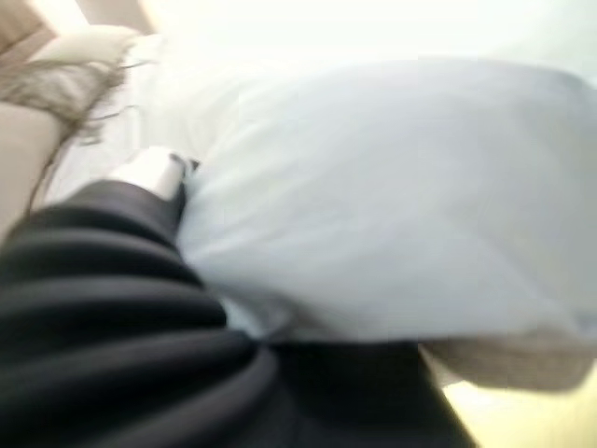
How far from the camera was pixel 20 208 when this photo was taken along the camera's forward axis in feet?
1.897

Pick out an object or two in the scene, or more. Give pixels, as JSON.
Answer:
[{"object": "duvet", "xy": [373, 205]}]
